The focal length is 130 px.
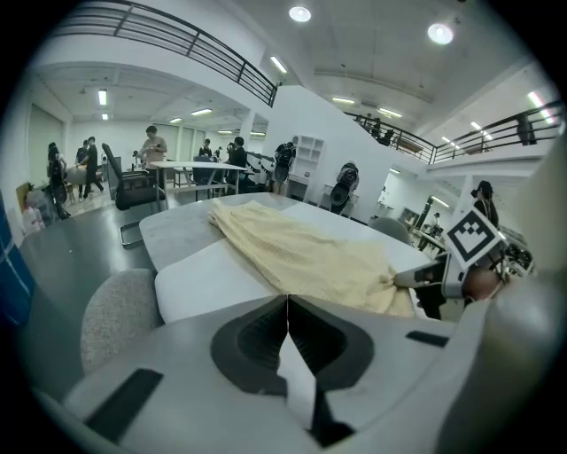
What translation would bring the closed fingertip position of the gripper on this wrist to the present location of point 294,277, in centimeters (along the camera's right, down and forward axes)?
(0.6, 3.1, 10.5)

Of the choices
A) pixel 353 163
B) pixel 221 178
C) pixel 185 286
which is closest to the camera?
pixel 185 286

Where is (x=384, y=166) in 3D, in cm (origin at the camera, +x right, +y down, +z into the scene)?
(269.0, -168.6, 300.7)

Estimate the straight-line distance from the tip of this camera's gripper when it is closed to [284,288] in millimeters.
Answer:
93

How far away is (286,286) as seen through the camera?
0.647 ft

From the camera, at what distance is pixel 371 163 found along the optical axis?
3.121m

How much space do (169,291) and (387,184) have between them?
6728mm

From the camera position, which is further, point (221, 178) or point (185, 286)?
point (221, 178)

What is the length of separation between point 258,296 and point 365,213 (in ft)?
13.630

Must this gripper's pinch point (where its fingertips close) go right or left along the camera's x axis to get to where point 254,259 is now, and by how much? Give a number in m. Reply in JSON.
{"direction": "left", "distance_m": 0.063}

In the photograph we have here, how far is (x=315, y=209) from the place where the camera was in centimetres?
66.5

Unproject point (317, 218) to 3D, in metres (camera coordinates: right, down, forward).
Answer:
(0.133, -0.038, 0.555)

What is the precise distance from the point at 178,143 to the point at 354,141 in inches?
287.41

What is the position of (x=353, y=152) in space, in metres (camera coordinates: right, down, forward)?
(1.887, -2.078, 3.212)

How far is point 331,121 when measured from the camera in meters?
3.142

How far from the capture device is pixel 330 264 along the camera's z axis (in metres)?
0.261

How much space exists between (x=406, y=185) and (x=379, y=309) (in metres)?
6.767

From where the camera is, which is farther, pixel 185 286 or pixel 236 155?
pixel 236 155

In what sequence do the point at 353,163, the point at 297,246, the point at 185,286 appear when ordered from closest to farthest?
the point at 185,286 < the point at 297,246 < the point at 353,163

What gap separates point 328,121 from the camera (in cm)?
317.7

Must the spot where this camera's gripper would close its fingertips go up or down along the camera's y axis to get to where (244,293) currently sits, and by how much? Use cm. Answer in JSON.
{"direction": "down", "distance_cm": 3.9}

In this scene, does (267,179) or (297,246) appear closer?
(297,246)

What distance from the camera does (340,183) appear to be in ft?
8.516

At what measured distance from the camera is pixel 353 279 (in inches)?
9.09

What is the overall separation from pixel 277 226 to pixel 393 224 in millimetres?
900

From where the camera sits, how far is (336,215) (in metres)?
0.672

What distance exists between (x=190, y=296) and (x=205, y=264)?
0.062 meters
